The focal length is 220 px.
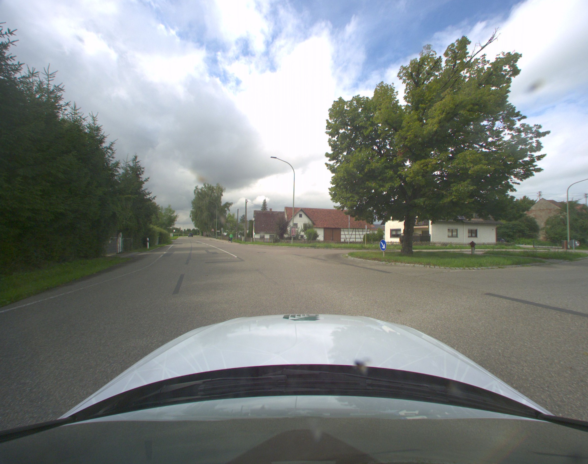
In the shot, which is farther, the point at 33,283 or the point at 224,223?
the point at 224,223

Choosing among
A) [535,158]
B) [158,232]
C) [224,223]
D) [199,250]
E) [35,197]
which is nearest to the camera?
[35,197]

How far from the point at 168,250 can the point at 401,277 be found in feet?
69.9

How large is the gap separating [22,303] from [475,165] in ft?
47.8

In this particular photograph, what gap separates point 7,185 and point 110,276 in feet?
12.4

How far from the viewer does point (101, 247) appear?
14.3m

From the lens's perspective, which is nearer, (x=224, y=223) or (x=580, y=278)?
(x=580, y=278)

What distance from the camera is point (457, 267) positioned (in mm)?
9195

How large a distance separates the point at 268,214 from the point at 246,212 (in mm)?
9077

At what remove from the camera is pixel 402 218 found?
15430 mm

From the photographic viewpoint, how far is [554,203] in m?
39.8

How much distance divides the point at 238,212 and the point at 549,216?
56596mm

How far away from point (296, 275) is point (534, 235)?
54485mm

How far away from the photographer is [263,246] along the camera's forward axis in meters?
26.0

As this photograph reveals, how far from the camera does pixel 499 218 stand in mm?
13001

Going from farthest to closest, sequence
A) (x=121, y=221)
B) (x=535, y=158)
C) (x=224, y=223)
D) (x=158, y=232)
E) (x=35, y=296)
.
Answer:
(x=224, y=223) > (x=158, y=232) > (x=121, y=221) > (x=535, y=158) > (x=35, y=296)

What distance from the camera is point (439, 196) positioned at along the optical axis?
11428 millimetres

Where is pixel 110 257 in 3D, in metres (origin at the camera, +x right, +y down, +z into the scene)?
(-13.40, 1.87, 15.71)

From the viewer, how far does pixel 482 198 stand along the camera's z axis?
13.1 m

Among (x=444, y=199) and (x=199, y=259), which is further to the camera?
(x=199, y=259)

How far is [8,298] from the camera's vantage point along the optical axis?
5.38 m

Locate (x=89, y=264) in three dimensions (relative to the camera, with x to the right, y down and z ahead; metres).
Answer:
(-10.95, 1.75, 11.54)

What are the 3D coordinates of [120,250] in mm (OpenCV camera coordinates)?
(-14819, 1645, 18305)
